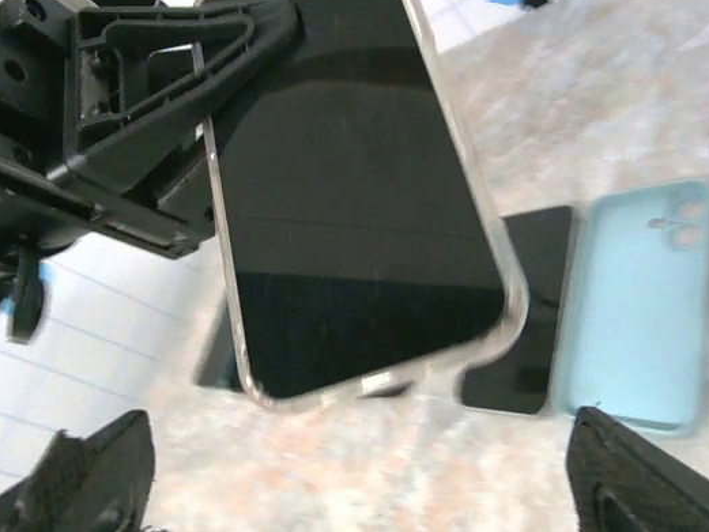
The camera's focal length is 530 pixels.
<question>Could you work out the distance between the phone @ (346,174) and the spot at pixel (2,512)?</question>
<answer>It's about 10.1 centimeters.</answer>
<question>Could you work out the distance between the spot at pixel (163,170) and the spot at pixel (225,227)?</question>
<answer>It's about 4.8 centimeters.</answer>
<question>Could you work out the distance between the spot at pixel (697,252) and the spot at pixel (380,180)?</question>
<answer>It's about 24.9 centimeters.</answer>
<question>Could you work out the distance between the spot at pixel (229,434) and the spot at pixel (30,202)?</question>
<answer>It's about 42.5 centimeters.</answer>
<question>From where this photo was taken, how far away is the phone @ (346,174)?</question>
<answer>The camera is 13.9 centimeters from the phone @ (346,174).</answer>
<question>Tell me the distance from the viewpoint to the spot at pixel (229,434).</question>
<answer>The camera is 54.6 centimeters from the spot at pixel (229,434).</answer>
